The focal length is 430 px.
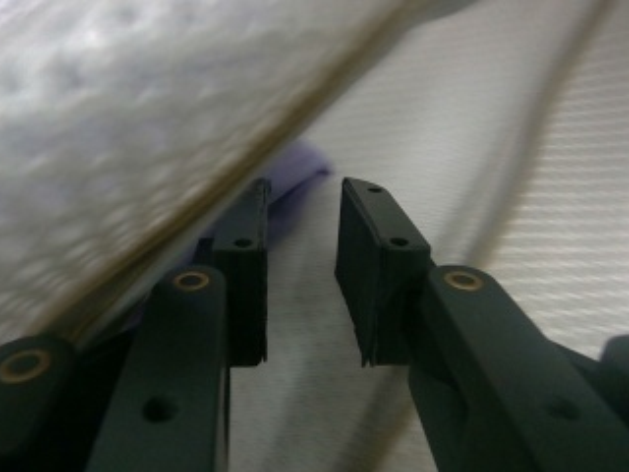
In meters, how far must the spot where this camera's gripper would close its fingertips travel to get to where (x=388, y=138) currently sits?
0.054

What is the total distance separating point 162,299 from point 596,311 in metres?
0.110

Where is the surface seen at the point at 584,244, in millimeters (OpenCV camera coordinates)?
(75, 2, 125)

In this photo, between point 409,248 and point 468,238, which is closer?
point 409,248

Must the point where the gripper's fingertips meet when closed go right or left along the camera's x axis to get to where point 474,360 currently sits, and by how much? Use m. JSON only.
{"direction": "right", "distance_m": 0.020}

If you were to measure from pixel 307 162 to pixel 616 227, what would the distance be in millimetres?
90

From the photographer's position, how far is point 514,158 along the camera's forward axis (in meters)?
0.139

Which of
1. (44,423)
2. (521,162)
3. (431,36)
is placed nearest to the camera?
(44,423)

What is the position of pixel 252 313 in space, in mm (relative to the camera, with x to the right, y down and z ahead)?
(-11, 14, 74)

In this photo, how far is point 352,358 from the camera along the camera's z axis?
114 mm

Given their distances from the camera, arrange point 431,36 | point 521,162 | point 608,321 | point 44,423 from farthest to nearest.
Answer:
point 431,36
point 521,162
point 608,321
point 44,423

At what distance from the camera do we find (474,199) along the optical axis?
0.131 meters

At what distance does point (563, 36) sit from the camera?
6.53 inches

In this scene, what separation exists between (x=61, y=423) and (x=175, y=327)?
0.056 feet

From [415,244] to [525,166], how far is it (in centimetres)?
8.1

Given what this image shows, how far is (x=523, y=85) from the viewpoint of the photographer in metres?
0.154

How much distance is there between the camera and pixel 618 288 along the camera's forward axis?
11.9cm

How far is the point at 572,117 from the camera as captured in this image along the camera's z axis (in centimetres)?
14.7

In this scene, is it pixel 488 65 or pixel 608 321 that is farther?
pixel 488 65

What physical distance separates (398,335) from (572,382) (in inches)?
1.22

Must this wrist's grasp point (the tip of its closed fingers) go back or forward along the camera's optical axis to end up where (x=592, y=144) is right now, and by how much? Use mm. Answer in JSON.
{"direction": "forward", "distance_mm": 29}

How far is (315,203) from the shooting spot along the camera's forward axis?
12.8cm

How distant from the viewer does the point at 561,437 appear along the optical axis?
46mm

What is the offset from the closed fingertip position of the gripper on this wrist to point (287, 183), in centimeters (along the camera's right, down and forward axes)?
(-0.8, -2.2, 1.5)

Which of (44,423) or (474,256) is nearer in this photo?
(44,423)

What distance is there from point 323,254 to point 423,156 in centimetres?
4.8

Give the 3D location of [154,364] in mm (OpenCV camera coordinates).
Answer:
(-19, 16, 50)
